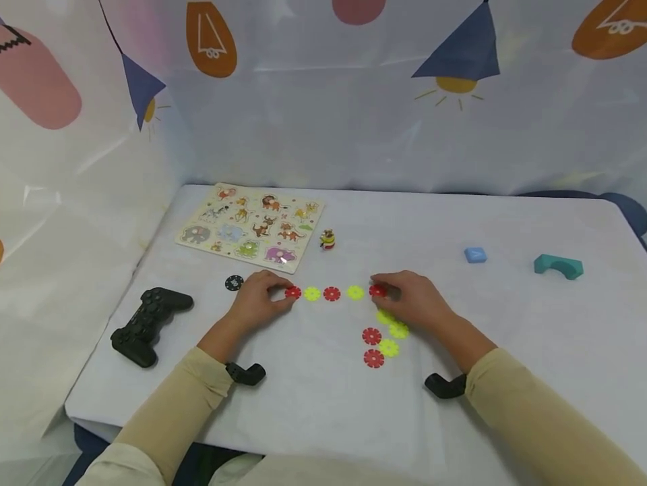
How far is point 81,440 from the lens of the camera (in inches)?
19.15

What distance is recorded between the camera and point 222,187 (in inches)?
30.66

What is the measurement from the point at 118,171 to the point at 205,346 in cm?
35.4

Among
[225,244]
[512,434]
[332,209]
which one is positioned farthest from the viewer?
[332,209]

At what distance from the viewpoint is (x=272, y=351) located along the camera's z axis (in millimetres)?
529

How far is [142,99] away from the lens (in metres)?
0.52

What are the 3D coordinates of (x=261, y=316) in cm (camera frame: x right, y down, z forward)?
(-10.5, 14.0, 51.3)

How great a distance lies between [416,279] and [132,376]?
52.0 cm

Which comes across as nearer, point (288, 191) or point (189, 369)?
point (189, 369)

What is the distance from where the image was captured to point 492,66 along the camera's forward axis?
52.9 centimetres

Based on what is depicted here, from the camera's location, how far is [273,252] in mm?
654

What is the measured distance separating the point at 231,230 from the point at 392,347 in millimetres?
427

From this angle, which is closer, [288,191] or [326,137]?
[326,137]

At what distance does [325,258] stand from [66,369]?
50.1 cm

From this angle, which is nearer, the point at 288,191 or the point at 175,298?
the point at 175,298

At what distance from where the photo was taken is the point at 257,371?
48.6cm

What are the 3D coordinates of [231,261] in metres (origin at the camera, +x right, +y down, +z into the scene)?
(-0.197, 0.044, 0.638)

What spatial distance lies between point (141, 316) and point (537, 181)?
841 millimetres

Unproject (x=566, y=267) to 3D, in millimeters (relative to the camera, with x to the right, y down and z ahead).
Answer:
(425, 48, 607)

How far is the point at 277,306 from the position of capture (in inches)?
21.53

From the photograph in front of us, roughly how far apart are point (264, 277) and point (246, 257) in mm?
114

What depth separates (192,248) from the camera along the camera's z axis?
2.157 ft

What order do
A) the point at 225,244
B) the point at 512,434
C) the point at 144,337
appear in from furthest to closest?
the point at 225,244 > the point at 144,337 > the point at 512,434
